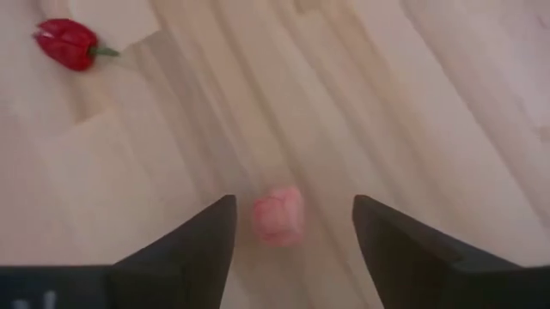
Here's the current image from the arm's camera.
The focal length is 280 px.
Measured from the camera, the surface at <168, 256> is 0.060 meters away.
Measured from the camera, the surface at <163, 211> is 0.144 meters away.
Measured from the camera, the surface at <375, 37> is 0.146 meters away.
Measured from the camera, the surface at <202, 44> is 0.151 meters away.
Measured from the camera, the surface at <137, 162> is 0.147 meters away.
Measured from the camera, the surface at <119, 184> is 0.146 meters away.
